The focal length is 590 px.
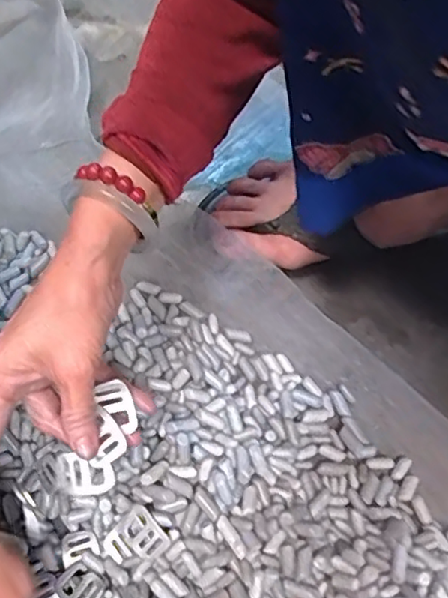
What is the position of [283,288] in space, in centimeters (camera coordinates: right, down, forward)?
(4.3, -0.9, 47.5)

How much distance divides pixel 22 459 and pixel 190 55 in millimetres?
293

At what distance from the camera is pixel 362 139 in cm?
33.6

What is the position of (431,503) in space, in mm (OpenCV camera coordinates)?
(139, 141, 443)

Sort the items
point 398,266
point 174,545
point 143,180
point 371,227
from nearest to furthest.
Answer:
point 143,180 < point 174,545 < point 371,227 < point 398,266

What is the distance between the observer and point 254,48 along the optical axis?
354 mm

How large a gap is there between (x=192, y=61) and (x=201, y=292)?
199 mm

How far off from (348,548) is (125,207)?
0.270m

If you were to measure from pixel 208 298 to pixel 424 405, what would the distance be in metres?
0.176

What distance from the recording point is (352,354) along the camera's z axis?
0.475m

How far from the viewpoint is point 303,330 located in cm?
47.4

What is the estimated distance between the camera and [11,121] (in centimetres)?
52.5

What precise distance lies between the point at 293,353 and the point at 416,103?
260mm

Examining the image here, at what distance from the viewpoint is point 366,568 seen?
41.6cm

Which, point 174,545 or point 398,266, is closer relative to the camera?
point 174,545

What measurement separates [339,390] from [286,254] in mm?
111

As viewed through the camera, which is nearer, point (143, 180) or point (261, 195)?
point (143, 180)

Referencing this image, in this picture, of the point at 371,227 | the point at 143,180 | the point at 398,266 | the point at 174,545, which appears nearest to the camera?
the point at 143,180

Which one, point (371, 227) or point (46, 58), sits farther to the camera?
point (46, 58)

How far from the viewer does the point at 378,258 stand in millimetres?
514

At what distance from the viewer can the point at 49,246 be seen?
48.2 centimetres

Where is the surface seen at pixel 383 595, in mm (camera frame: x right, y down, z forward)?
(98, 190, 407)

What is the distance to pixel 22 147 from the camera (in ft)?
1.700
